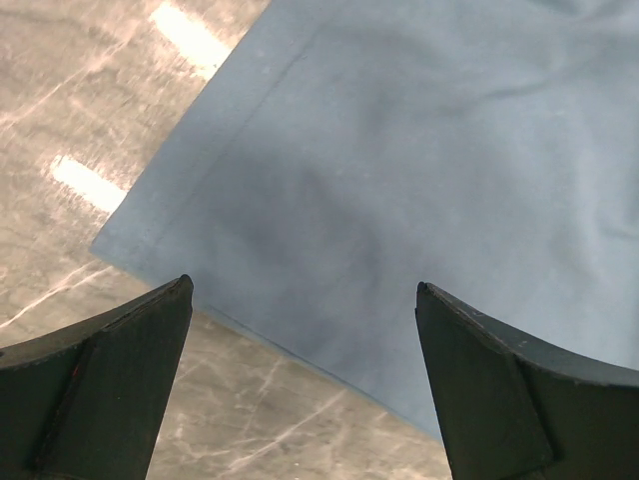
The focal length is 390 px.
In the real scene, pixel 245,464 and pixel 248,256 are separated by 122 millimetres, point to point.
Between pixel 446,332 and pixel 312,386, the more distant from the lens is pixel 312,386.
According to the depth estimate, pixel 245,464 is 217 millimetres from the camera.
